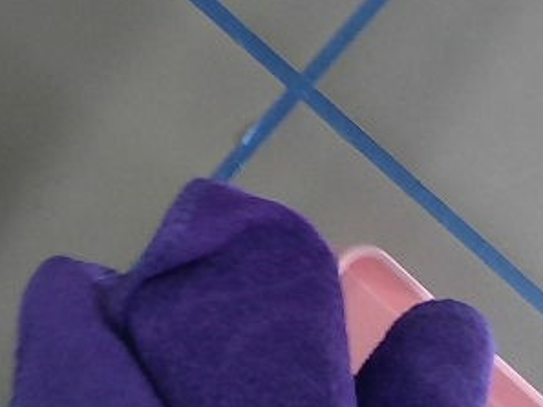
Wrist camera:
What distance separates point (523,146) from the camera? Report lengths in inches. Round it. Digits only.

19

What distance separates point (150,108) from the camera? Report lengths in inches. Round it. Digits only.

17

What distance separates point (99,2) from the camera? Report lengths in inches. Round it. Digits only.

17

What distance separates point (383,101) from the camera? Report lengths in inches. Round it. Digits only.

18

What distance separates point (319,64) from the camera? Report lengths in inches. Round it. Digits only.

18

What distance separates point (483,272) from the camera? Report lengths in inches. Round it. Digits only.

19

